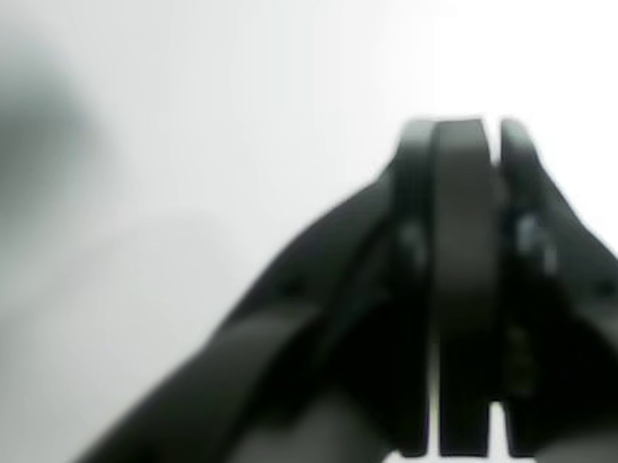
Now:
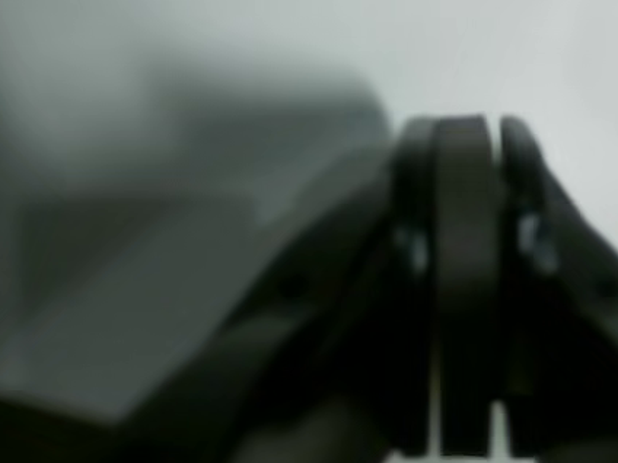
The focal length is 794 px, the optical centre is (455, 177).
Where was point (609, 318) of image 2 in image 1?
on the gripper
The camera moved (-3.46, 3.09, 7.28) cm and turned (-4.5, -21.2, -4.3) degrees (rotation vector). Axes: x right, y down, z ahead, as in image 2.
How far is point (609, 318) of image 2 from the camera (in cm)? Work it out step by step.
In image 1: it moves with the camera, so can't triangulate
Depth by eye: about 7.9 cm
